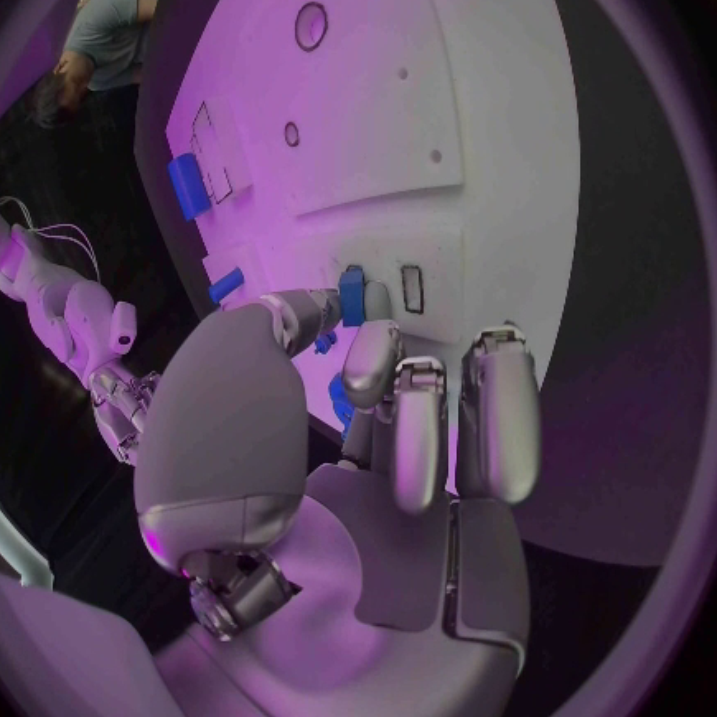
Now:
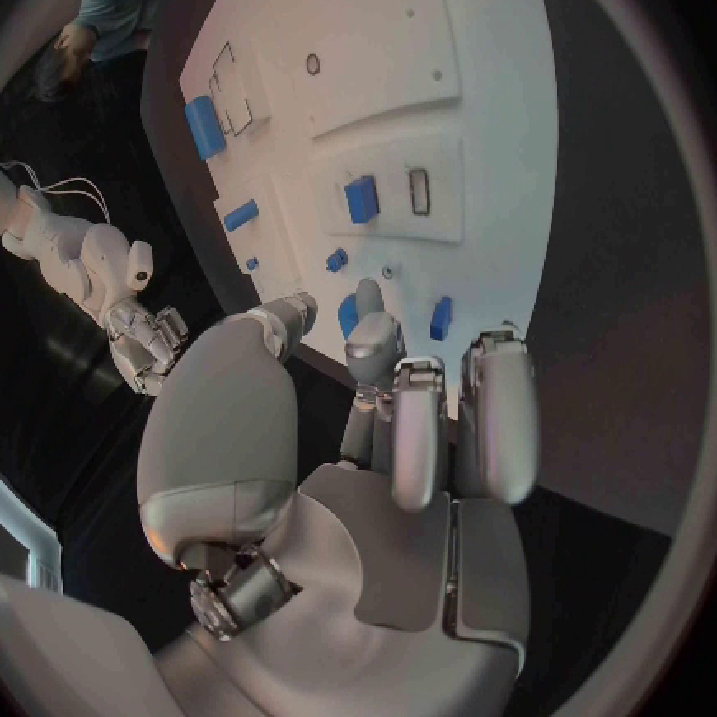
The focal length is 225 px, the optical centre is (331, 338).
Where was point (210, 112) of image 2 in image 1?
[194, 172]
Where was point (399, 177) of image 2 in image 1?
[390, 271]
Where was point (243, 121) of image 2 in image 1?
[223, 190]
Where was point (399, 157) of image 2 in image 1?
[390, 250]
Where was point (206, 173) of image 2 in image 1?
[195, 230]
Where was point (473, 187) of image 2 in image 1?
[474, 285]
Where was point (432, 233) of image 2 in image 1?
[426, 332]
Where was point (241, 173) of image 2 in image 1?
[227, 238]
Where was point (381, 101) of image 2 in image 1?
[370, 184]
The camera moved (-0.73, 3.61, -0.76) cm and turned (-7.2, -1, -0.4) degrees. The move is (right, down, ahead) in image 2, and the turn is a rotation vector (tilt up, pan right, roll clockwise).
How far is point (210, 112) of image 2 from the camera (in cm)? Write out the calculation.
Same point in image 1: (194, 172)
Lens distortion: too large to triangulate
Depth by eye ≈ 17.6 cm
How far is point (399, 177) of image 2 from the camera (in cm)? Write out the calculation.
Same point in image 1: (390, 271)
Lens distortion: too large to triangulate
Depth by eye ≈ 12.2 cm
